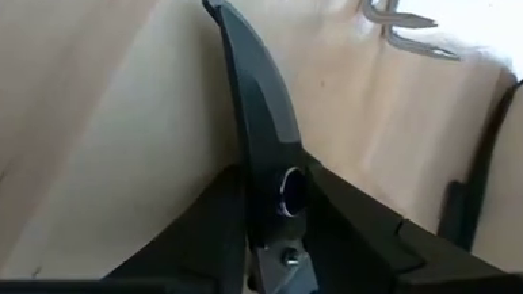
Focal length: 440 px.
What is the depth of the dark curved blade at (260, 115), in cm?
9.7
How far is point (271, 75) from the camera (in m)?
0.10
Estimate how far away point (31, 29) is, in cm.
7.5
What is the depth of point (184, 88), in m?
0.10
